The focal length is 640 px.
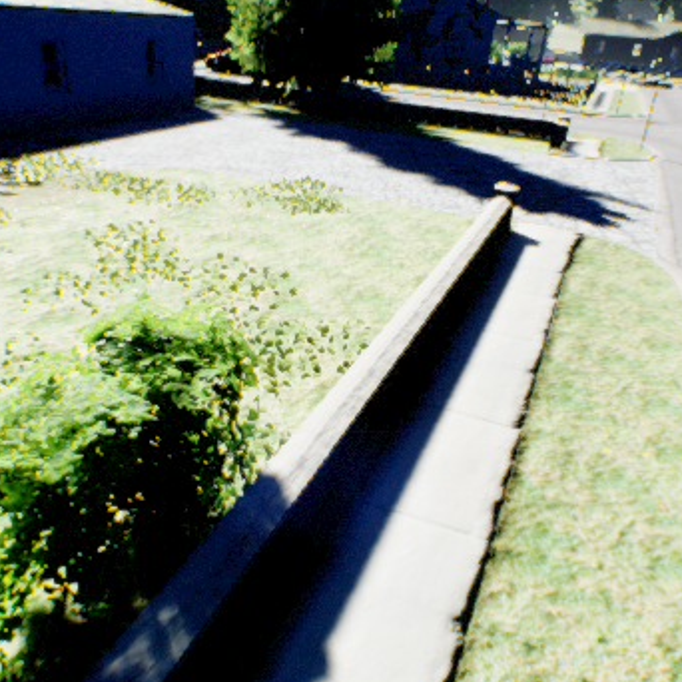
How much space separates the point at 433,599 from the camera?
15.3 feet

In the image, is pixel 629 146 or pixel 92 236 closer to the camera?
pixel 92 236

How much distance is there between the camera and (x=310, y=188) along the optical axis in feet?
51.2

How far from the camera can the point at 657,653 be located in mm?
4367

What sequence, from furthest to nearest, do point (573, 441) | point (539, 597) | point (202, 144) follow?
point (202, 144)
point (573, 441)
point (539, 597)

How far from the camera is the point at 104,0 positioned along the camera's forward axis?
901 inches

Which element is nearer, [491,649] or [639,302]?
[491,649]

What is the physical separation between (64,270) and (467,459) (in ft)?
23.3

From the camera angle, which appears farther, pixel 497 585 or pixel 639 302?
pixel 639 302

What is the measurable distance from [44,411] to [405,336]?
4037 millimetres

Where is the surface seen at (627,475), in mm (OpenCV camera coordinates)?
(2763, 1286, 6110)

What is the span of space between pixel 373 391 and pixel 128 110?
21.4m

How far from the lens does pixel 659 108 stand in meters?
41.9

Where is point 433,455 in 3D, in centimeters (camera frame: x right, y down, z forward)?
(91, 110, 621)

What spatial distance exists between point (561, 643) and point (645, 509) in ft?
6.10

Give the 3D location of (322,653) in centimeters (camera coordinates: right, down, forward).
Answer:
(-12, 204, 424)

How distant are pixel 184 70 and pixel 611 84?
1918 inches

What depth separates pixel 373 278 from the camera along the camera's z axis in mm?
10603

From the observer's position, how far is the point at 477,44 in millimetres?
44831

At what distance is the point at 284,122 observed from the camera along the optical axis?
24809 mm

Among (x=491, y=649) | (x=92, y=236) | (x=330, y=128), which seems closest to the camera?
(x=491, y=649)

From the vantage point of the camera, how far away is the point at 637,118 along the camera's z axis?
3516cm

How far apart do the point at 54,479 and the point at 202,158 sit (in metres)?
16.1
